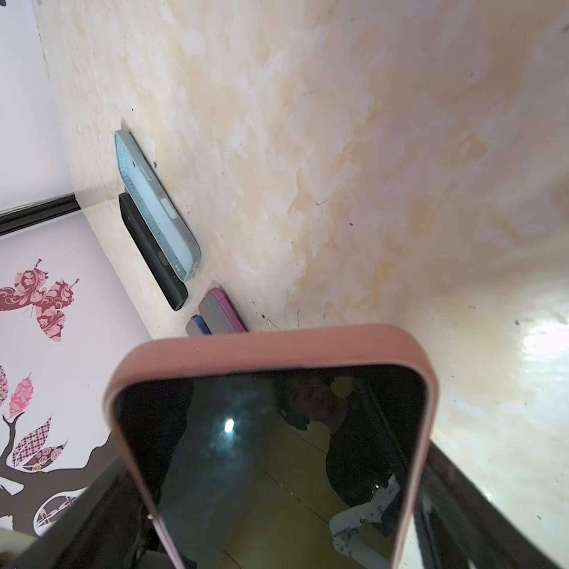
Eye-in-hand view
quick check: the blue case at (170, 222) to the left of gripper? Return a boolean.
True
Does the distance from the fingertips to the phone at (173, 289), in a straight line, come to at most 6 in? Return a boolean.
False
